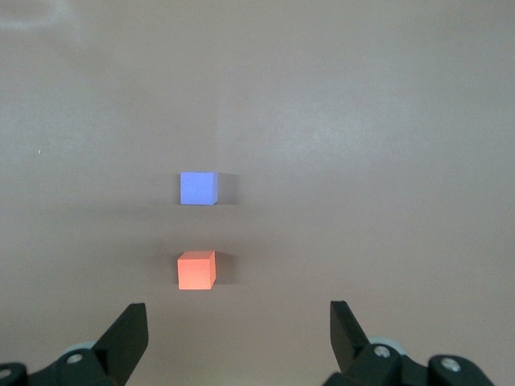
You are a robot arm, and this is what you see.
Measure the gap from the fingertips to the purple block located at (198, 189). (in centimetres) Roughly is fine. 44
